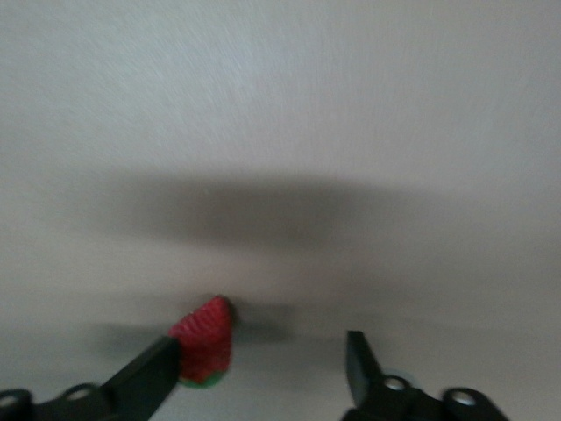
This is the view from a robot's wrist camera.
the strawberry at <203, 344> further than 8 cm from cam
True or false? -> True
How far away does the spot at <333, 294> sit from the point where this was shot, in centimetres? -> 17.1 cm
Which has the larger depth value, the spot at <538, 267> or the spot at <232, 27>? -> The spot at <538, 267>
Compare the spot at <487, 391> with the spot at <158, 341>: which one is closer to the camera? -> The spot at <158, 341>
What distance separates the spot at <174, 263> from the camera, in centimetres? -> 15.9 cm
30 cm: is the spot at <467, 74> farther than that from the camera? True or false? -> False
